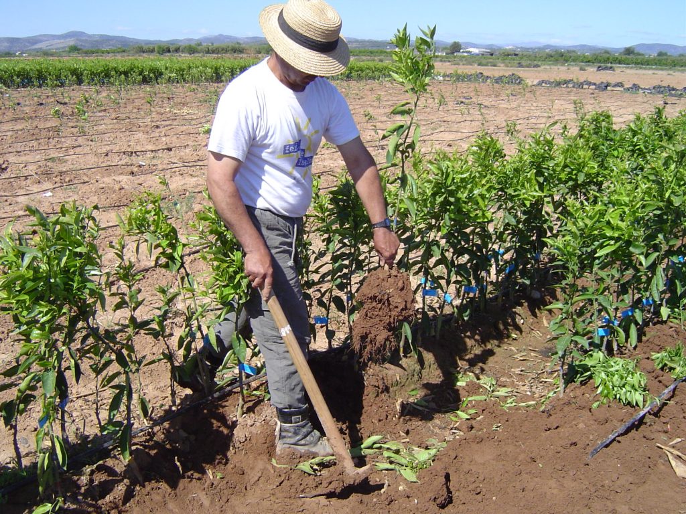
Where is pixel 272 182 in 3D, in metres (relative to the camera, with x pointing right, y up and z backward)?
(-0.34, 0.36, -2.69)

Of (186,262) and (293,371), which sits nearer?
(293,371)

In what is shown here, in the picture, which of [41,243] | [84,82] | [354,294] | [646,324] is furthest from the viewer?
[84,82]

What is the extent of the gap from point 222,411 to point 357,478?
36.4 inches

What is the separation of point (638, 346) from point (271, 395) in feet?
8.33

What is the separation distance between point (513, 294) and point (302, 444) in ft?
7.33

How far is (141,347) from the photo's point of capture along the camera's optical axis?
400cm

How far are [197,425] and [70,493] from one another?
0.69 metres

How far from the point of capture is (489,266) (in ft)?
12.4

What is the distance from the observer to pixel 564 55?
7694cm

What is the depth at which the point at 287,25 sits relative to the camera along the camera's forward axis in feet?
8.29

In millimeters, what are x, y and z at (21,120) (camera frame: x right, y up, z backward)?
(-7657, 3259, -13305)

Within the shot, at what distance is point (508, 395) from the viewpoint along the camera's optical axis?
11.4 feet

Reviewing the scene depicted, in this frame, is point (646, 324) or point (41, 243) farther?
point (646, 324)

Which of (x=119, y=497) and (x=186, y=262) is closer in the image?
(x=119, y=497)

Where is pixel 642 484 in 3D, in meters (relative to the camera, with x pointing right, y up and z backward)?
(1.43, -1.09, -2.68)

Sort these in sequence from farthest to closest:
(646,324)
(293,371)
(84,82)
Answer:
1. (84,82)
2. (646,324)
3. (293,371)

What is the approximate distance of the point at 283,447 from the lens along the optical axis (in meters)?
2.86

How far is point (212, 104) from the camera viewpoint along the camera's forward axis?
16109 mm

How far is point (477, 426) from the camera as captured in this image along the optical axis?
10.4 feet

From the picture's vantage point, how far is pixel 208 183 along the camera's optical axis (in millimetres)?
2516

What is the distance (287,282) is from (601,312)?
198 centimetres

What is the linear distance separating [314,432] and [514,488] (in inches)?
39.7
